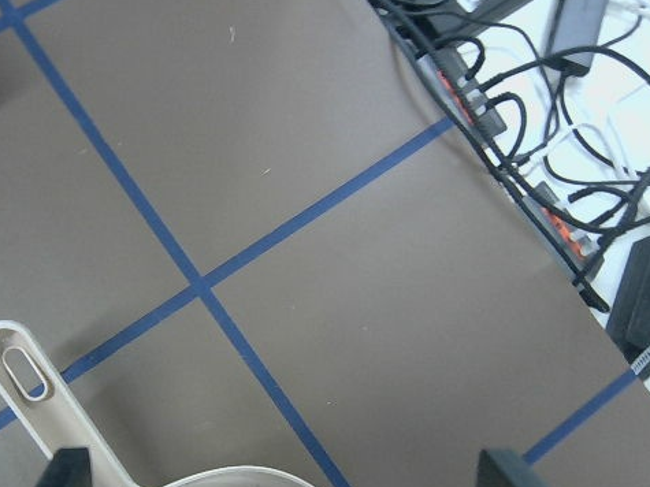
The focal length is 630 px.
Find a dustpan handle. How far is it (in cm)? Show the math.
Pixel: (45, 408)
Edges: (31, 435), (77, 402)
Span in the image = sqrt((77 - 31)^2 + (435 - 402)^2) = 57 px
Physical span: about 3.5 cm
Depth = focal length * physical span / span in the image = 630 * 3.5 / 57 = 38.7 cm
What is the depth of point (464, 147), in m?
0.50
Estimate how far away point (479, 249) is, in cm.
48.1
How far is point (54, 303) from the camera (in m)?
0.44
